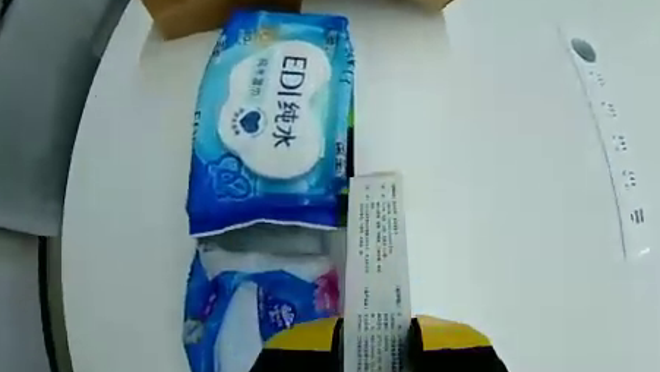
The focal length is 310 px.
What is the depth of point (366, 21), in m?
0.271
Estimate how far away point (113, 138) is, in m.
0.218
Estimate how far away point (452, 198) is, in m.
0.230
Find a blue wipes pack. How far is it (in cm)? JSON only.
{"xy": [277, 85], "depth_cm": 20.1}
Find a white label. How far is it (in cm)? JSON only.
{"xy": [378, 309], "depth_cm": 11.5}
